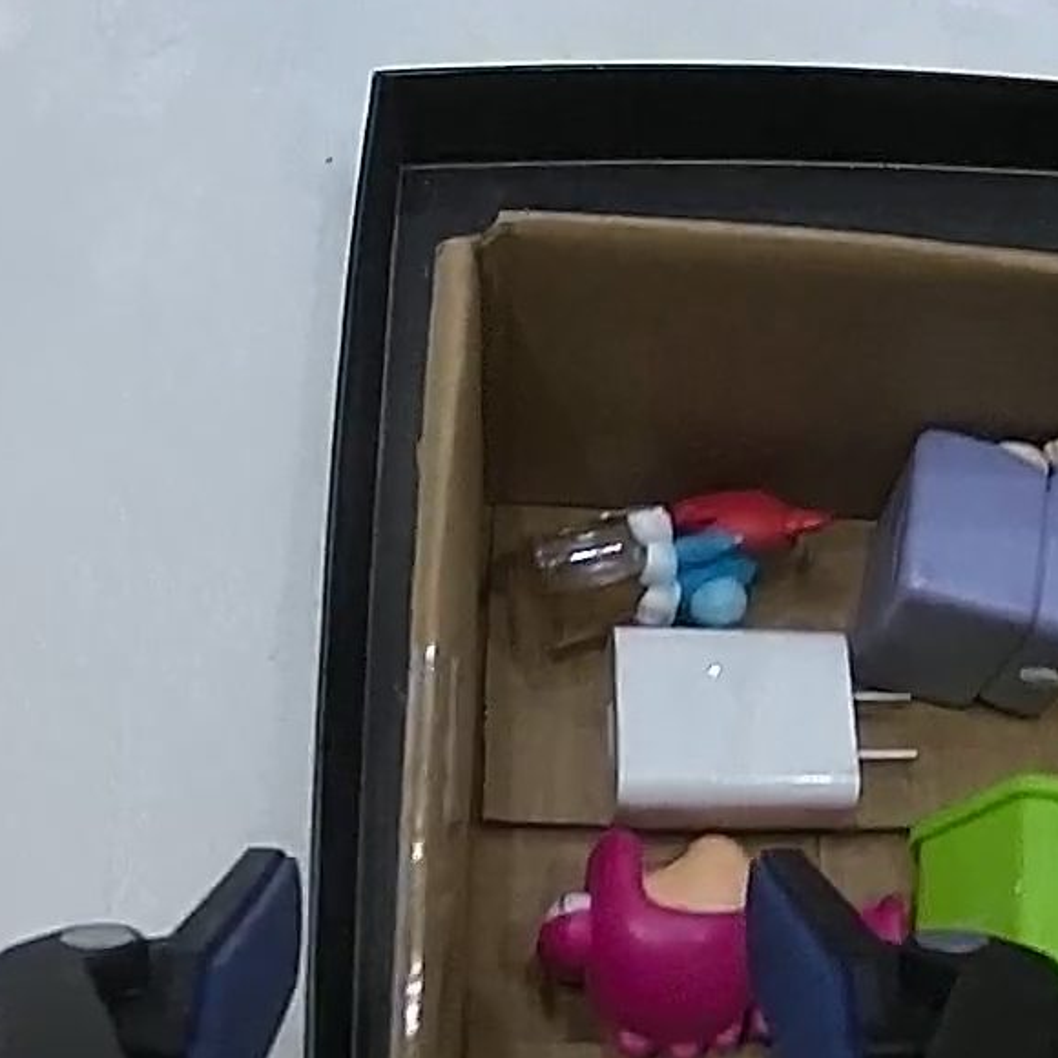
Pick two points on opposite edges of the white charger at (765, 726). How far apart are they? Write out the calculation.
Real size ≈ 4.6 cm
Endpoints: (613, 726), (856, 726)
Apparent size = 856 - 613 = 243 px
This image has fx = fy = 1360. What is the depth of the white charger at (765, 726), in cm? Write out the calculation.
Depth = focal length * real size / apparent size = 1360 * 4.6 / 243 = 25.7 cm
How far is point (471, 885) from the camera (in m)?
0.262
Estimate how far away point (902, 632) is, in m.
0.253
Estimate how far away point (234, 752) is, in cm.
28.7
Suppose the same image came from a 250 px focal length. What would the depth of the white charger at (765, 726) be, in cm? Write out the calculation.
Depth = focal length * real size / apparent size = 250 * 4.6 / 243 = 4.7 cm
